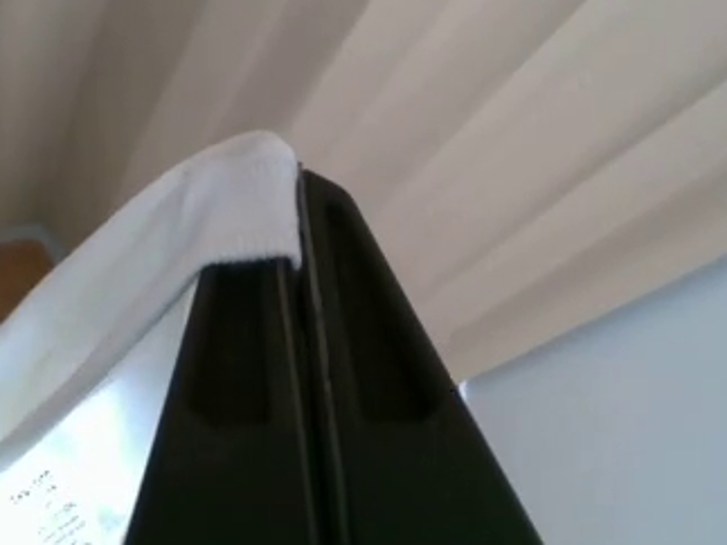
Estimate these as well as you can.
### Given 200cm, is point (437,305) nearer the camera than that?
yep

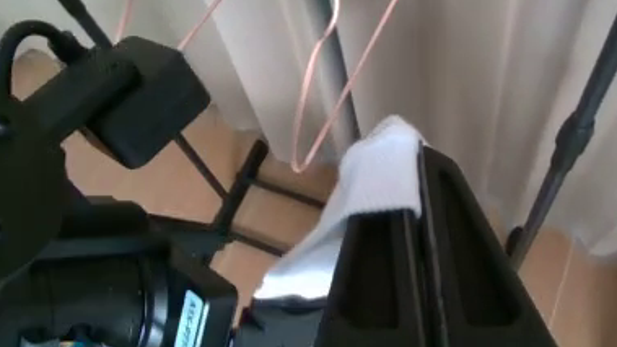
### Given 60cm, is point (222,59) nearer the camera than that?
nope

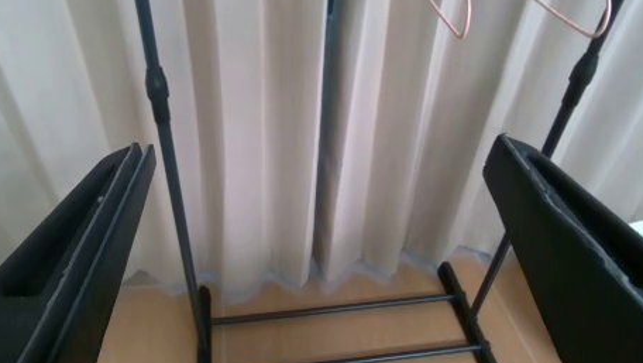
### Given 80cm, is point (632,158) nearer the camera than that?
nope

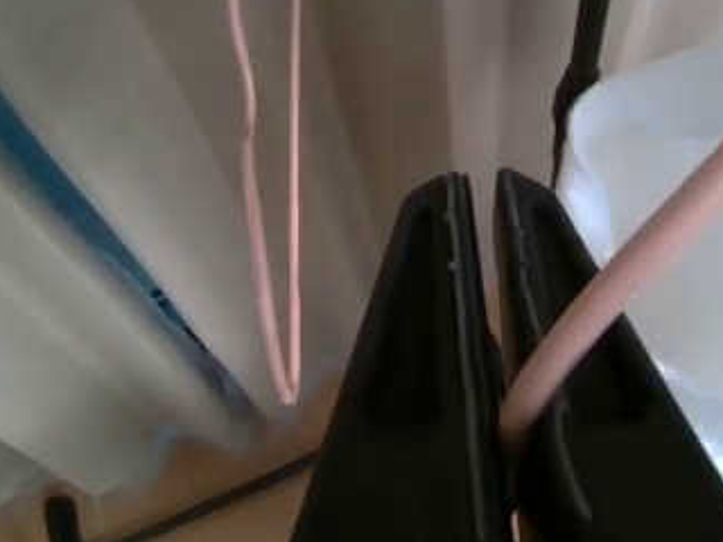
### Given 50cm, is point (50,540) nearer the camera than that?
nope

